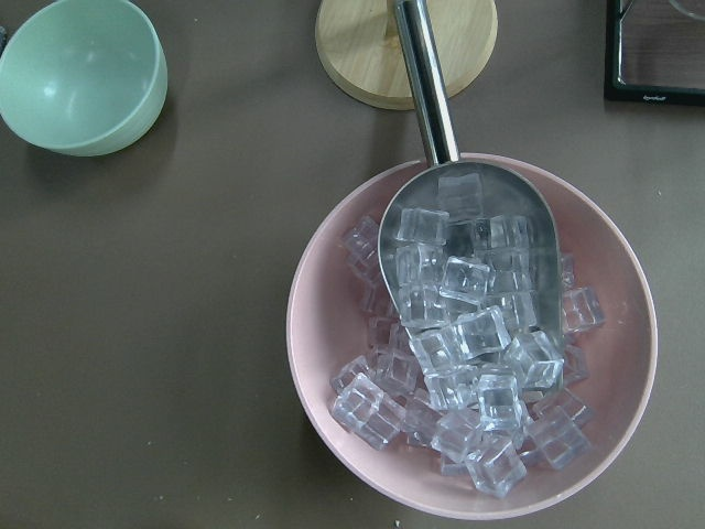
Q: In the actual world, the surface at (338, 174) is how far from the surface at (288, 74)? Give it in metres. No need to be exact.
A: About 0.10 metres.
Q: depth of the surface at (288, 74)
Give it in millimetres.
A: It's about 433 millimetres away.
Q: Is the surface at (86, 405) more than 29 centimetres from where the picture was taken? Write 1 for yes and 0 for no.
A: 1
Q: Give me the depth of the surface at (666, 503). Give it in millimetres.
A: Maybe 334 millimetres.
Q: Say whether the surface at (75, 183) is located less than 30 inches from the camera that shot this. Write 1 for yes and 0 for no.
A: 1
